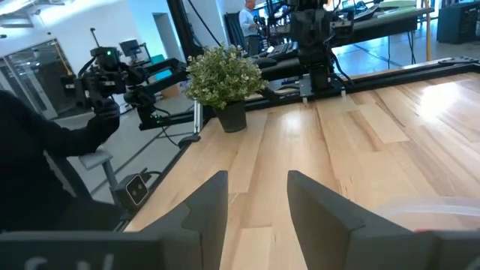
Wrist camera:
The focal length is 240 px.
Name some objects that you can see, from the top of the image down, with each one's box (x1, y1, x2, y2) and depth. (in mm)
black cabinet: [436, 2, 480, 44], 3802 mm
potted green plant: [186, 44, 266, 133], 562 mm
clear plastic container: [376, 197, 480, 231], 270 mm

